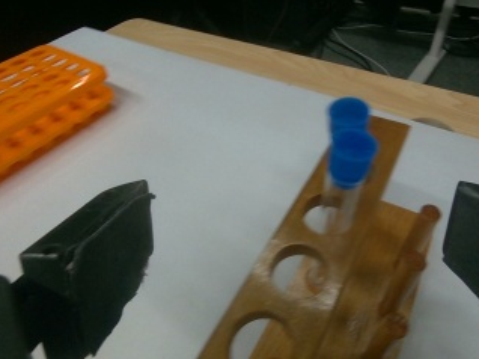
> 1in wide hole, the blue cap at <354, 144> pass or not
yes
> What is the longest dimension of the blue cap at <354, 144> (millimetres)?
approximately 21mm
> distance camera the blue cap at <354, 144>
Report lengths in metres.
approximately 0.117m
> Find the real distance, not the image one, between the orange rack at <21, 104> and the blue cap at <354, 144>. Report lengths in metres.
approximately 0.327m
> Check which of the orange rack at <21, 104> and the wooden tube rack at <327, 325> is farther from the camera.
the orange rack
